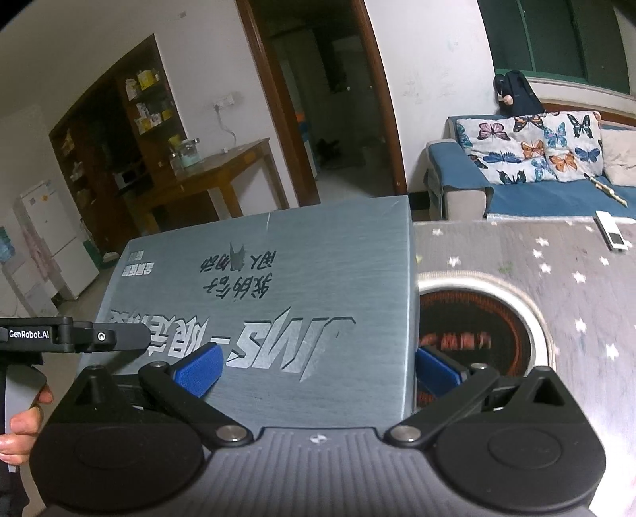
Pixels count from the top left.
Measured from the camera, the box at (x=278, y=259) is 16 cm away.
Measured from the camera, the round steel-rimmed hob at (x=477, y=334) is 36 cm away.
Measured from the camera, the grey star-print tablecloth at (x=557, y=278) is 38 cm away.
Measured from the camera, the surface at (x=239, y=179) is 233 cm away.
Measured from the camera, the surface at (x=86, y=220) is 305 cm away.
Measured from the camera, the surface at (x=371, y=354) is 12 cm away.
